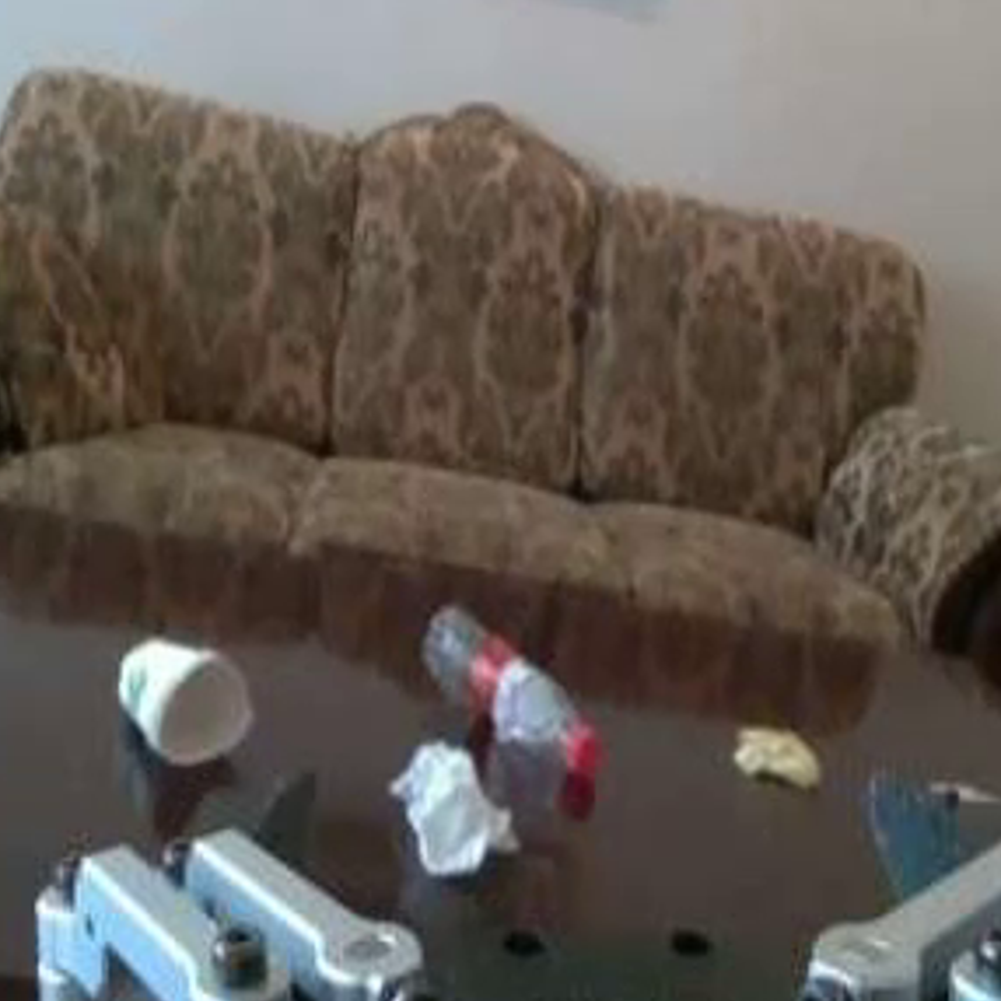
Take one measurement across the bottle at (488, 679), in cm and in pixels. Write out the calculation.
Actual size ≈ 20.4 cm
Edge pixels: (428, 631), (597, 767)
Size in pixels = √((597 − 428)² + (767 − 631)²) = 217 px
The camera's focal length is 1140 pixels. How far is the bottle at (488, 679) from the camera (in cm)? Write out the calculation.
Depth = focal length × actual size / size in pixels = 1140 × 20.4 / 217 = 107.2 cm
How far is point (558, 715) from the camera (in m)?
1.062
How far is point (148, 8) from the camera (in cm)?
269.3
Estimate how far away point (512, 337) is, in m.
2.519
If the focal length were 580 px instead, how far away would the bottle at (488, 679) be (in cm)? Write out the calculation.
Depth = focal length × actual size / size in pixels = 580 × 20.4 / 217 = 54.5 cm
